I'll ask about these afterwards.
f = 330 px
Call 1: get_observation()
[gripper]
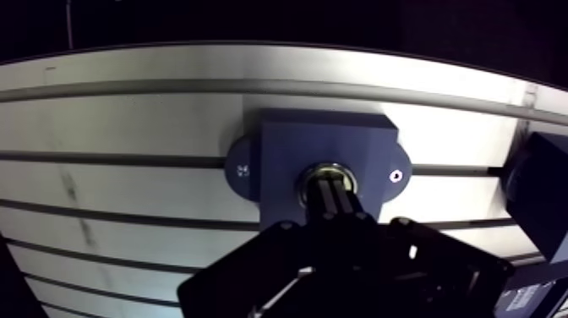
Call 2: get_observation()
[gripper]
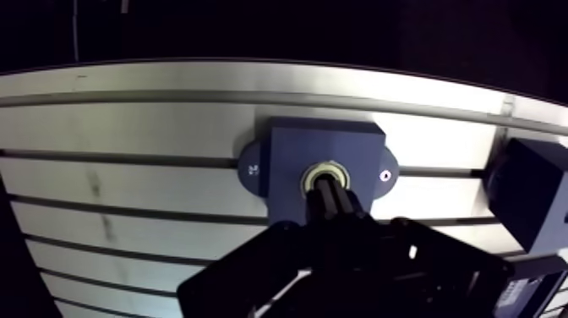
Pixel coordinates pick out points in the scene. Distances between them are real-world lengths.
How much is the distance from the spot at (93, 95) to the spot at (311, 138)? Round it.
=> Approx. 17 centimeters
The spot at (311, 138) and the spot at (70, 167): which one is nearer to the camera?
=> The spot at (311, 138)
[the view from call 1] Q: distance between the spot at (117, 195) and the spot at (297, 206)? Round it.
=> Approx. 13 centimeters
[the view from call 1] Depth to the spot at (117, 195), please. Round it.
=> Approx. 22 centimeters
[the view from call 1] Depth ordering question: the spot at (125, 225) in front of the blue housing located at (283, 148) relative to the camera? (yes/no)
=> No
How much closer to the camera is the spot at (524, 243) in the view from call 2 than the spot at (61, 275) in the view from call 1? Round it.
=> 7 centimeters
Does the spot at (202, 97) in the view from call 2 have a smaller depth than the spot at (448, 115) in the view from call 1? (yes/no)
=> No
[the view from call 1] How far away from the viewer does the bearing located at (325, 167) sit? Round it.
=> Approx. 18 centimeters
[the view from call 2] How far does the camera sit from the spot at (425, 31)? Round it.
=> Approx. 20 centimeters
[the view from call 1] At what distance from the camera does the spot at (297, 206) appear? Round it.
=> Approx. 19 centimeters
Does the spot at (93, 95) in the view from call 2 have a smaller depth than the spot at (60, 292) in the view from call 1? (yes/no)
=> Yes
